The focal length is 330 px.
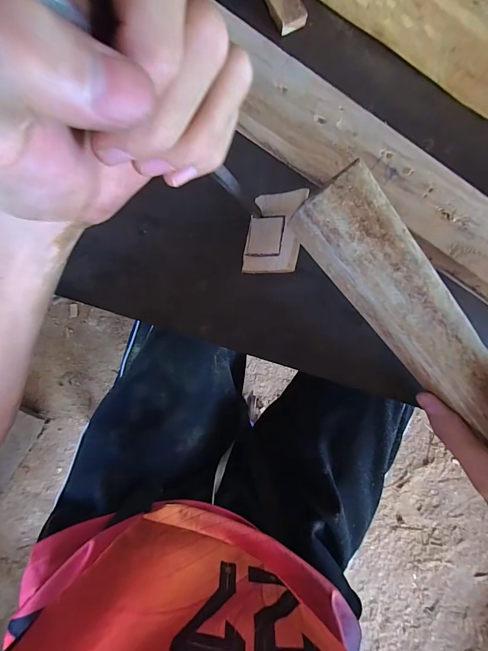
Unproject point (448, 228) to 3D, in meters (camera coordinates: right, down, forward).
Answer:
(0.156, -0.074, 0.254)

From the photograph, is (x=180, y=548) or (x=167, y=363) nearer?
(x=180, y=548)

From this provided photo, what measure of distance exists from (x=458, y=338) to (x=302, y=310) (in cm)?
10.8

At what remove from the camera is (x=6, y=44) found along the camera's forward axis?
0.06 metres

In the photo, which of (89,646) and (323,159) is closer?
(89,646)

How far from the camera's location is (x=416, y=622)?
100.7 centimetres

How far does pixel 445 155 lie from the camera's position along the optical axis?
0.29 m

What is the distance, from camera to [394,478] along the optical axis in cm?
102.6

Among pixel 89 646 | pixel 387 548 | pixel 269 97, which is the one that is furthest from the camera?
pixel 387 548

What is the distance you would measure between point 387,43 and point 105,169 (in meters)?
0.28

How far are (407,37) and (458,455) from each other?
317 mm

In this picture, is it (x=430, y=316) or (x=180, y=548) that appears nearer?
(x=430, y=316)

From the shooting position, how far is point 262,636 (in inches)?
9.00

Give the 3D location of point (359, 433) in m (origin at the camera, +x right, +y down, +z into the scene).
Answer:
(0.141, 0.132, 0.407)

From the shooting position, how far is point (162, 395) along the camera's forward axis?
37.9 centimetres

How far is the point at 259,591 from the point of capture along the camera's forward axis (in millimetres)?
274

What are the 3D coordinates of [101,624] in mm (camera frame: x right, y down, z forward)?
(-84, 175, 196)

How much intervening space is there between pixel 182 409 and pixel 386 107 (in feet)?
1.16

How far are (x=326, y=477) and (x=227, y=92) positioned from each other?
0.40m

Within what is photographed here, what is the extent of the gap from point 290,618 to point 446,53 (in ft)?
1.46

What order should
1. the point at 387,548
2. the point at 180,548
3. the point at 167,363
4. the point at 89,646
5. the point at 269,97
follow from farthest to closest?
1. the point at 387,548
2. the point at 167,363
3. the point at 180,548
4. the point at 269,97
5. the point at 89,646

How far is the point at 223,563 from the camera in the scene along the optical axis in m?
0.29

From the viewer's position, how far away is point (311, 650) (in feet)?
0.73
